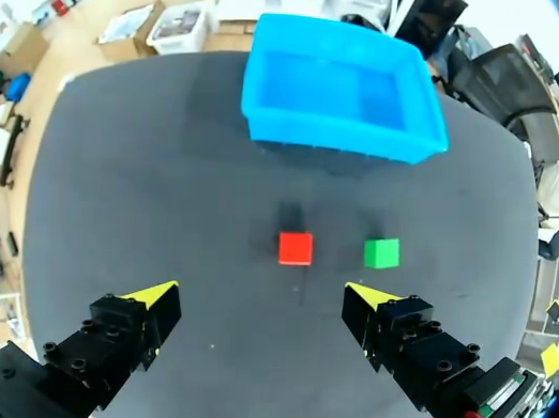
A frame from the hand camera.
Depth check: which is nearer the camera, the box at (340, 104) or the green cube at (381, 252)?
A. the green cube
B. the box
A
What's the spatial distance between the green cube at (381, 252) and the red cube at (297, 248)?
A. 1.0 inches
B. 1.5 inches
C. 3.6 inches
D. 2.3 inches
C
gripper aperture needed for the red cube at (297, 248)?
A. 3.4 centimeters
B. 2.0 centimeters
A
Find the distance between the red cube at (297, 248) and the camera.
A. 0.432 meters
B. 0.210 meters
B
